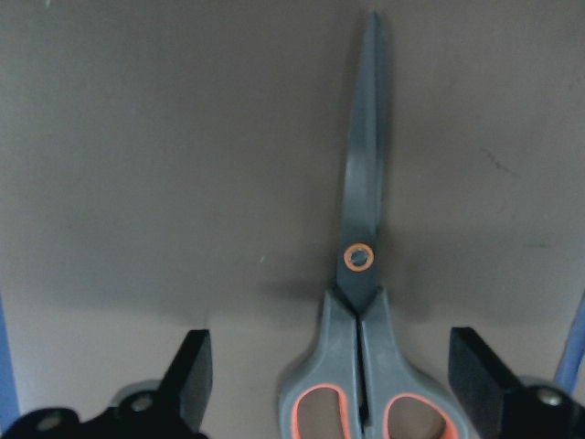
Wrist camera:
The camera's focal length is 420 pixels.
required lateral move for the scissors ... right
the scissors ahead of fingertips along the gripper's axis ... 0.8 cm
